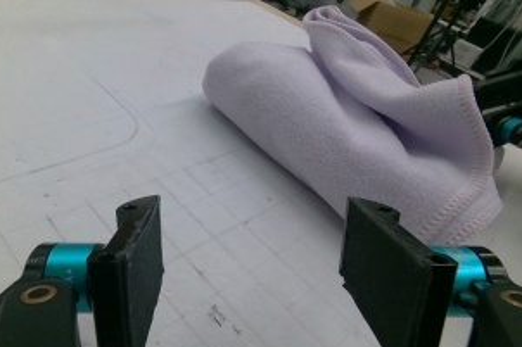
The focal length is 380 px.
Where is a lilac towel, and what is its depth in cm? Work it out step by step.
Location: (360, 130)
Edge pixels: (223, 52), (499, 195)
Span in the image = sqrt((499 - 223)^2 + (195 - 52)^2) = 311 px
Real span ≈ 17.6 cm
Distance from the camera = focal length * real span / span in the image = 380 * 17.6 / 311 = 21.5 cm
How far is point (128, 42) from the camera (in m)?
0.326
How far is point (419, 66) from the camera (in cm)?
255.6
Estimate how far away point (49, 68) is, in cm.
26.1
